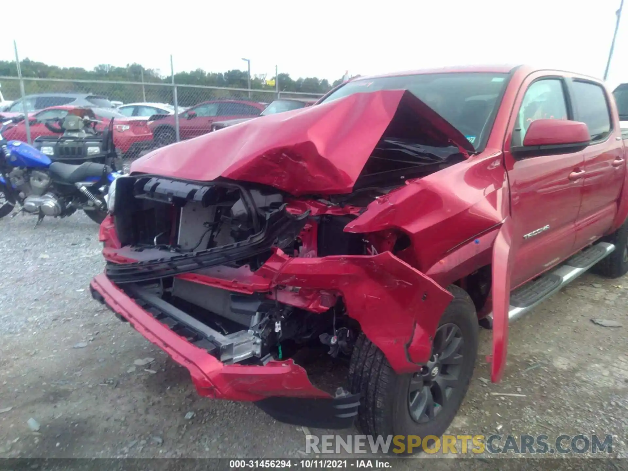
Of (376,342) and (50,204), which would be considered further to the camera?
(50,204)

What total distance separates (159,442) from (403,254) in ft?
5.31

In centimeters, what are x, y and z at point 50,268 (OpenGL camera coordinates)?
(-273, -34, -490)

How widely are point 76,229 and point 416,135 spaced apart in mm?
5428

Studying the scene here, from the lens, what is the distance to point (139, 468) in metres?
2.32

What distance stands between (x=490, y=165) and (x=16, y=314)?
3.76 meters

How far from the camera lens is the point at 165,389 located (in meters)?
2.94

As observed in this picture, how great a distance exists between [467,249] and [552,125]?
0.90 meters

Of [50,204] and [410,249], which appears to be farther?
[50,204]

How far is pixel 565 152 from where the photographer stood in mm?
2887

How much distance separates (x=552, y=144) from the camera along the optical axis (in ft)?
8.85

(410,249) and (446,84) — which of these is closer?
(410,249)

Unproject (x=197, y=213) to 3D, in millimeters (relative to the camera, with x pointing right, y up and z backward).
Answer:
(-665, 128, -2699)

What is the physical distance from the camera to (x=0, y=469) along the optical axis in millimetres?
2307

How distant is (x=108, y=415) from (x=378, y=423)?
1.56 m

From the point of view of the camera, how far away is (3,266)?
4941 mm

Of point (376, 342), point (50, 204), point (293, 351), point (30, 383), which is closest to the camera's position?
point (376, 342)

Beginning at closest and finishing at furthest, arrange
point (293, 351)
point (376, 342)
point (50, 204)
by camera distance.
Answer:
point (376, 342), point (293, 351), point (50, 204)

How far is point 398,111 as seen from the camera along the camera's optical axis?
233cm

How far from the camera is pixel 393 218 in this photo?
6.45ft

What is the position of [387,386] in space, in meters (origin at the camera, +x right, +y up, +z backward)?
(0.33, -0.68, -2.12)

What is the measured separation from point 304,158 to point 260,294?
65 cm

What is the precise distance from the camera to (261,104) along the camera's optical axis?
12.5 m
